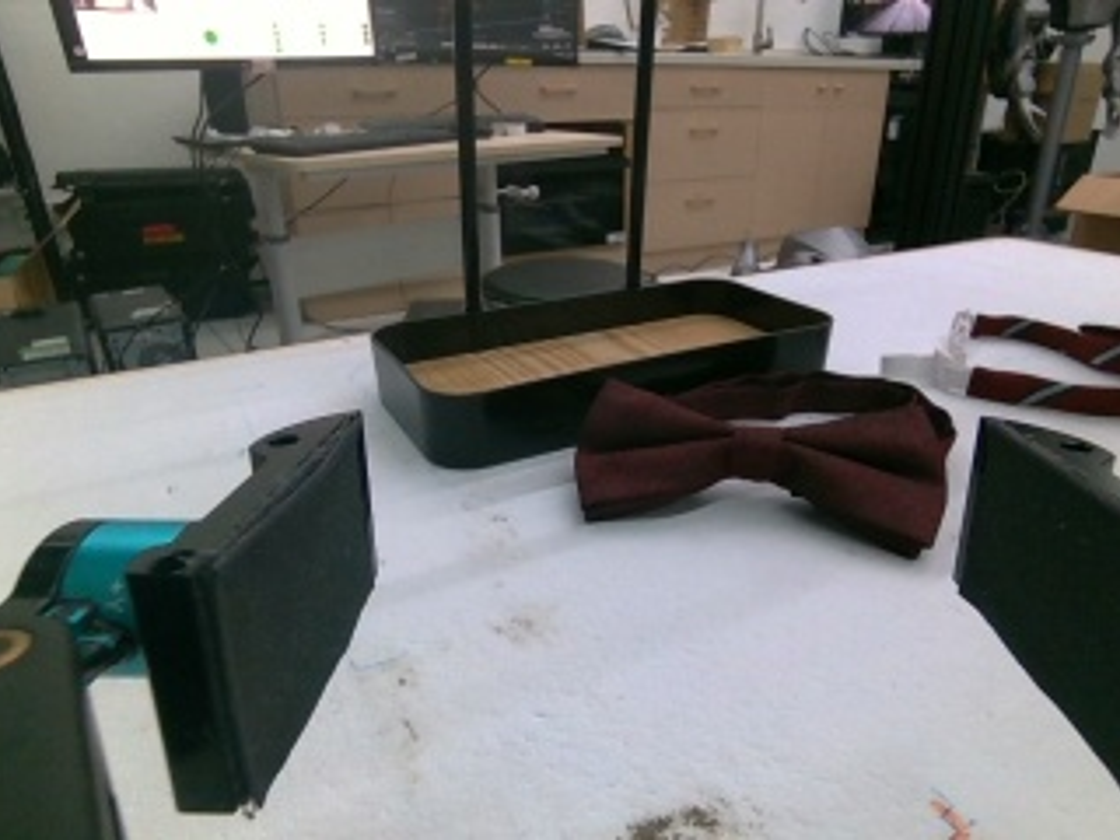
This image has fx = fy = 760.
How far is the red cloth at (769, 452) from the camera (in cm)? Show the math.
Physical size ≈ 12.2 cm
Opposite edges: (581, 432), (943, 472)
Size in the image = sqrt((943 - 581)^2 + (472 - 432)^2) = 364 px
Distance = focal length * physical size / size in the image = 760 * 12.2 / 364 = 25.5 cm
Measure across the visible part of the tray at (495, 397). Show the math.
Physical size ≈ 19.8 cm
Opposite edges: (384, 403), (827, 338)
Size in the image = sqrt((827 - 384)^2 + (403 - 338)^2) = 448 px
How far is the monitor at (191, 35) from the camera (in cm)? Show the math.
Physical size ≈ 58.6 cm
Opposite edges: (61, 35), (372, 35)
Size in the image = 372 - 61 = 311 px
Distance = focal length * physical size / size in the image = 760 * 58.6 / 311 = 143.2 cm
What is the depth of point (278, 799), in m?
0.156
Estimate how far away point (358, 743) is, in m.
0.169
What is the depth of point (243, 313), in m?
2.641
